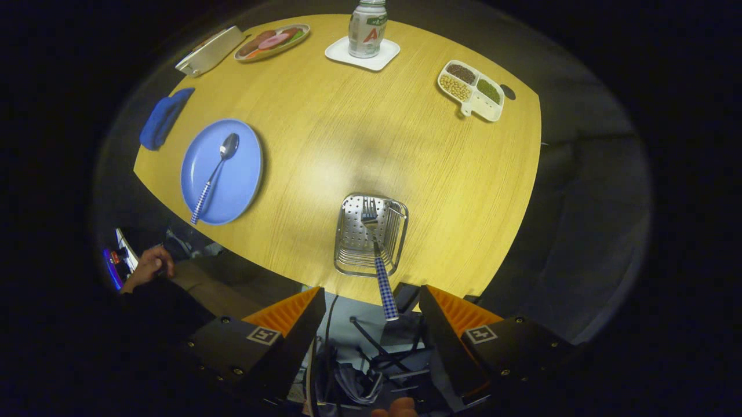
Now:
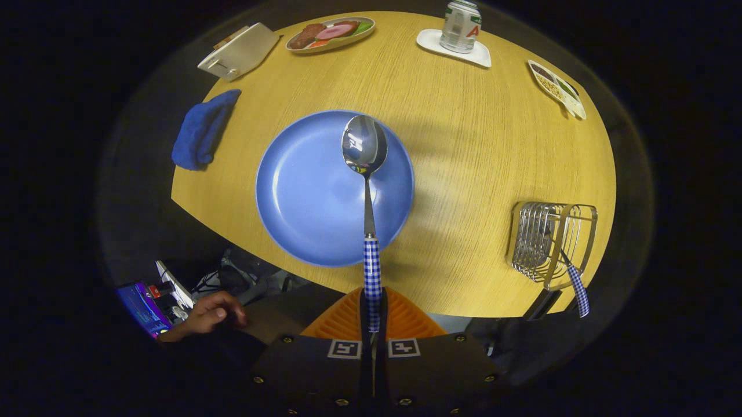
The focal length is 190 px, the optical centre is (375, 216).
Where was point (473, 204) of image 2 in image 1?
[308, 191]
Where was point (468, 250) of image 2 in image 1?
[301, 227]
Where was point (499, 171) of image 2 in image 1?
[338, 166]
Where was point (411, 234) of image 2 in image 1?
[261, 209]
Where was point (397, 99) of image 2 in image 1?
[277, 107]
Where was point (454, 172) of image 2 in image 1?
[296, 165]
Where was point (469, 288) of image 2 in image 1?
[305, 259]
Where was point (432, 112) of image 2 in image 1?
[297, 117]
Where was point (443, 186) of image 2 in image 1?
[286, 176]
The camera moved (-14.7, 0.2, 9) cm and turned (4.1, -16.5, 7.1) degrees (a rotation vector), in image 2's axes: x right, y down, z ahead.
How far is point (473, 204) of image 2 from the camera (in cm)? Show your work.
Same point in image 1: (308, 191)
Lens distortion: too large to triangulate
Depth: about 21.5 cm
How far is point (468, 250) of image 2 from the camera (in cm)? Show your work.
Same point in image 1: (301, 227)
Lens distortion: too large to triangulate
Depth: about 22.2 cm
